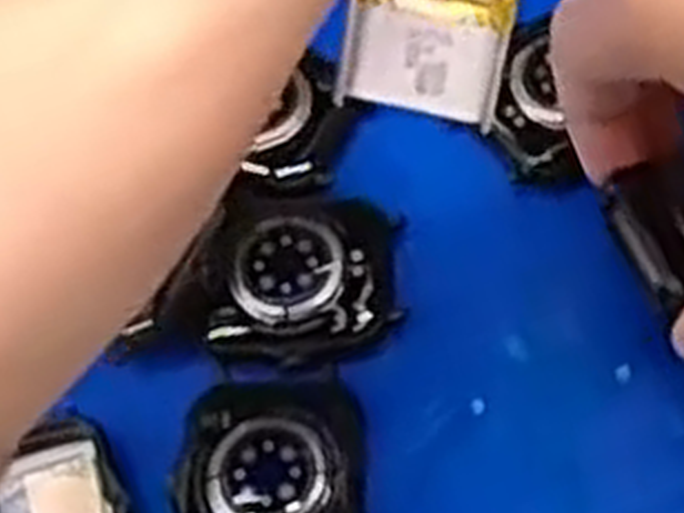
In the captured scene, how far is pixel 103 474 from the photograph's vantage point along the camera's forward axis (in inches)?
13.08

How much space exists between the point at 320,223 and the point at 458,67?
16.5cm

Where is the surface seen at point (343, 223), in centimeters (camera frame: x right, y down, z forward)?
(0.0, -0.7, 35.1)

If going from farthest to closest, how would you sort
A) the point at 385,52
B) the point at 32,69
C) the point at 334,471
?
the point at 334,471
the point at 385,52
the point at 32,69

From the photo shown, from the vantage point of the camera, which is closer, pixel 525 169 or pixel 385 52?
pixel 385 52

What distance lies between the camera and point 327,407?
335 mm

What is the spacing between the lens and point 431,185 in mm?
357

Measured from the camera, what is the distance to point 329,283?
0.345m

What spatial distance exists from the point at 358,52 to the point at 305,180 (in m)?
0.176

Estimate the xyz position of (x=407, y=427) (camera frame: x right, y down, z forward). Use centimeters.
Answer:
(1.4, 3.5, 33.5)

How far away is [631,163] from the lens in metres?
0.325

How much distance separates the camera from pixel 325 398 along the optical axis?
0.336 meters

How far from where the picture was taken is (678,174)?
1.053 ft

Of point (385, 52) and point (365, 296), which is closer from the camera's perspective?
point (385, 52)

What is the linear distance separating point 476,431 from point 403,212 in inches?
2.03

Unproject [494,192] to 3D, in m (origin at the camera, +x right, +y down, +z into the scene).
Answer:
(0.033, -0.014, 0.354)

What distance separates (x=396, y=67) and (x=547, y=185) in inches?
6.80

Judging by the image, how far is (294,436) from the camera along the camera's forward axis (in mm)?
327

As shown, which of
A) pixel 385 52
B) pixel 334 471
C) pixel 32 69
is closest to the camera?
pixel 32 69

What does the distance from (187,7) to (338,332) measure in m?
0.204

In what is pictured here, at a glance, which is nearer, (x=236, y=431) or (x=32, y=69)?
(x=32, y=69)

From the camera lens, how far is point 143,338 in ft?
1.134
